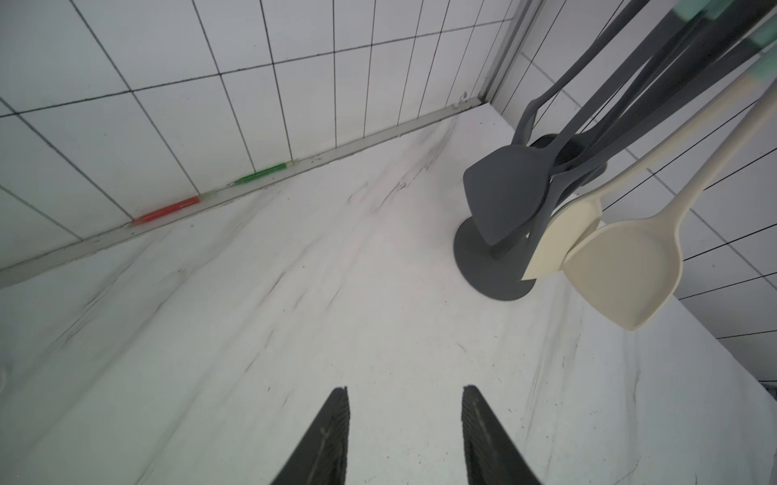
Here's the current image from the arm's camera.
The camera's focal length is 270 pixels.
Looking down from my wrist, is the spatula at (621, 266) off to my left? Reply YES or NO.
NO
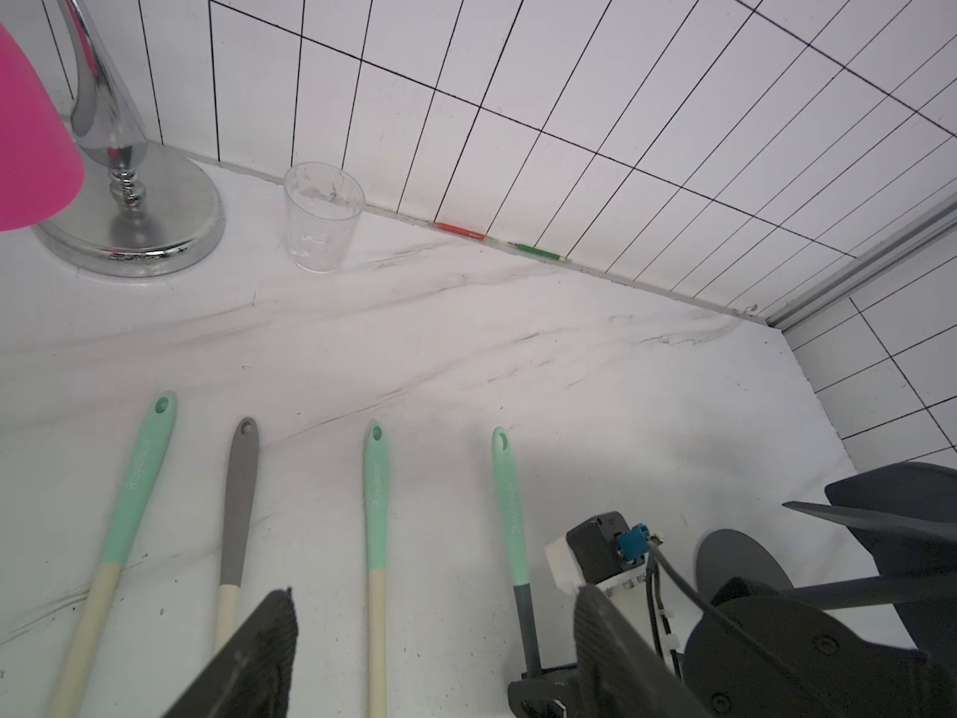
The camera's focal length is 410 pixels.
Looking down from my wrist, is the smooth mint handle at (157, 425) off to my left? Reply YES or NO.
YES
